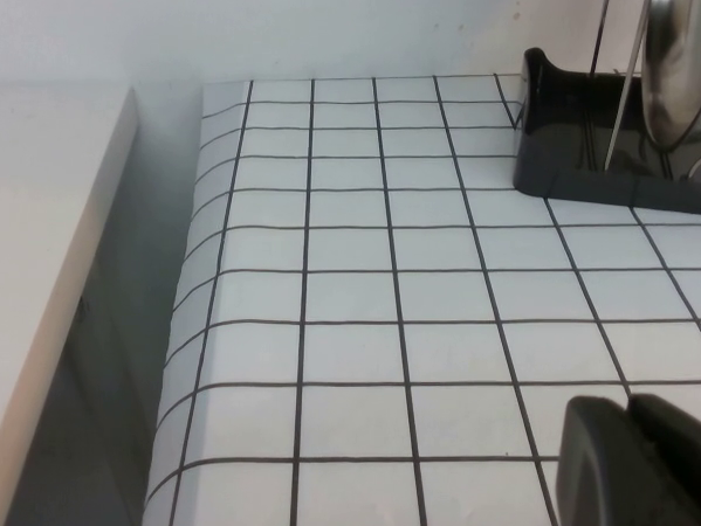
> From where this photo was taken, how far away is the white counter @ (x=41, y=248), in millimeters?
418 millimeters.
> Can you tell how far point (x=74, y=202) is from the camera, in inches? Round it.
18 inches.
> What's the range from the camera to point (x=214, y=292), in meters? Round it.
0.38 meters.
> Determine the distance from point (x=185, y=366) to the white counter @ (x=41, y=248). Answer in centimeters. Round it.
14 centimeters.
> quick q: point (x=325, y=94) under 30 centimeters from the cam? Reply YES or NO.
NO.
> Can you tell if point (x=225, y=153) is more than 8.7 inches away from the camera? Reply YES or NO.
YES.
